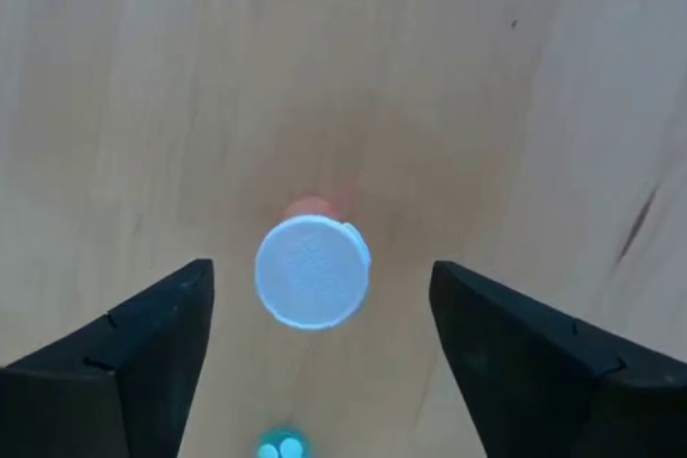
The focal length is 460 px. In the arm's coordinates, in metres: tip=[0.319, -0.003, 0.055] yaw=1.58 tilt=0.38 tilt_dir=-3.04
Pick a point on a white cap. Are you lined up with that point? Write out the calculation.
White cap: at (311, 274)
Spot straight below the gripper: (319, 288)
Gap right in the picture ≈ -0.003 m
Gap up in the picture ≈ 0.005 m
Picture right, in the arm's axes = (cos(yaw), sin(yaw)) = (cos(1.58), sin(1.58)) = (-0.009, 1.000)
Picture up, in the arm's axes = (-sin(yaw), cos(yaw)) = (-1.000, -0.009)
Move = gap right × picture right + gap up × picture up = -0.003 × (-0.009, 1.000) + 0.005 × (-1.000, -0.009) = (-0.005, -0.003) m
Goal = tip + move = (0.319, -0.003) + (-0.005, -0.003) = (0.314, -0.006) m
Length of the move = √((-0.005)² + (-0.003)²) = 0.006 m
Lined up (within 0.02 m)? 0.006 < 0.02, so yes
